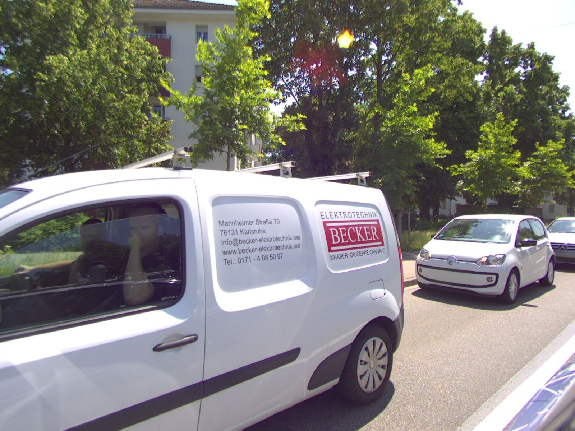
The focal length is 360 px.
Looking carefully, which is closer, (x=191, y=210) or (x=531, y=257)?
(x=191, y=210)

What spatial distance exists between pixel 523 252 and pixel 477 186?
13.5 m

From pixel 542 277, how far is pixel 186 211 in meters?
7.95

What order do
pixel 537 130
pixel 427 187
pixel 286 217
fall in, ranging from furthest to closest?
pixel 537 130, pixel 427 187, pixel 286 217

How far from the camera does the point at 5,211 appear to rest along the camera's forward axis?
1.41 metres

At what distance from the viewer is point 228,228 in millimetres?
2063

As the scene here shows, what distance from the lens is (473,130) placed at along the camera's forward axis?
79.2ft

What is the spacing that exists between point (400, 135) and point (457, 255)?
778 cm

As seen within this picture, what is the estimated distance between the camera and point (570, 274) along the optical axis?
9.01m

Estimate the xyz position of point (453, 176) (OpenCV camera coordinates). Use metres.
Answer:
(11.20, -2.55, 24.96)

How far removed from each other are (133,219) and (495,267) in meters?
5.98

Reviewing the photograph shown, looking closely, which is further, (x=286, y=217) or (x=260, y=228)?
(x=286, y=217)

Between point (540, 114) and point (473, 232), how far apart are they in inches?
1252

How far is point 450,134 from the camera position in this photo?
967 inches

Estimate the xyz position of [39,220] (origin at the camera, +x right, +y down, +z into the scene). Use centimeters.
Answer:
(-106, 2, 147)

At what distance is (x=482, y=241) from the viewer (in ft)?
21.7

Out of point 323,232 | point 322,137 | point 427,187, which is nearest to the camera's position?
point 323,232

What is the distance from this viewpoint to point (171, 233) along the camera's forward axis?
1935 mm

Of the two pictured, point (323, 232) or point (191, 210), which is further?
point (323, 232)

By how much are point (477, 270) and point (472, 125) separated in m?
21.2

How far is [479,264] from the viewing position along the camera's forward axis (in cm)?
622

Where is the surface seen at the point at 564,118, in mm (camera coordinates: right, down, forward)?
(25180, -8499, 34060)

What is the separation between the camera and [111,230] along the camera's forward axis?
1.57 metres
